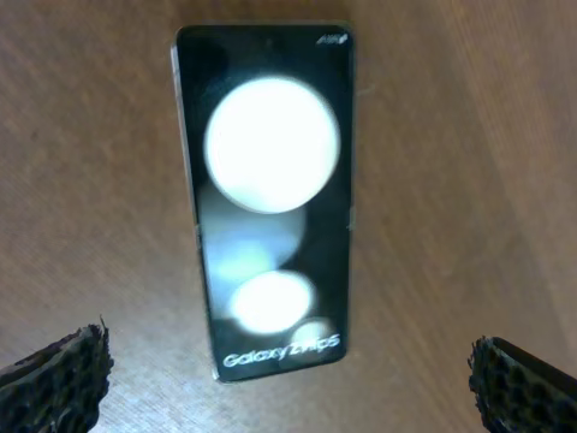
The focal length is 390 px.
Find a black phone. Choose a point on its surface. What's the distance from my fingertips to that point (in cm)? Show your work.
Where the fingertips would meet: pixel (295, 355), depth: about 9.5 cm
Black phone: pixel (265, 76), depth: about 15.4 cm
Ahead = object depth - fingertip depth = 15.4 - 9.5 = 5.9 cm
Right of the fingertips: about -1.2 cm
Down from the fingertips: about -8.9 cm
Straight-line distance = sqrt(ahead^2 + right^2 + down^2) = sqrt(5.9^2 + (-1.2)^2 + (-8.9)^2) = 10.7 cm
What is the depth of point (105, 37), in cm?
14.6
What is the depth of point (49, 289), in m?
0.17
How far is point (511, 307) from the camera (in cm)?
25.0
